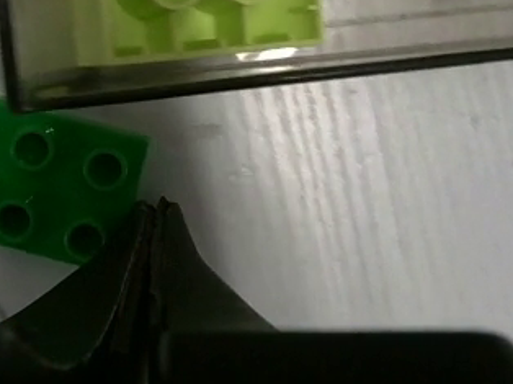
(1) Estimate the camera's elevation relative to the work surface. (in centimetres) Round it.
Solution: 15
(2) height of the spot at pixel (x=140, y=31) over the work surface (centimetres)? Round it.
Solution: 2
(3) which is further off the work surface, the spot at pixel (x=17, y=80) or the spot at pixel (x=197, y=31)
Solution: spot at pixel (x=17, y=80)
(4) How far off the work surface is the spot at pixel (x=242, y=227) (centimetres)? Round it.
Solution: 0
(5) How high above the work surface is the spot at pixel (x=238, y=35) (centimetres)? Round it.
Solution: 2
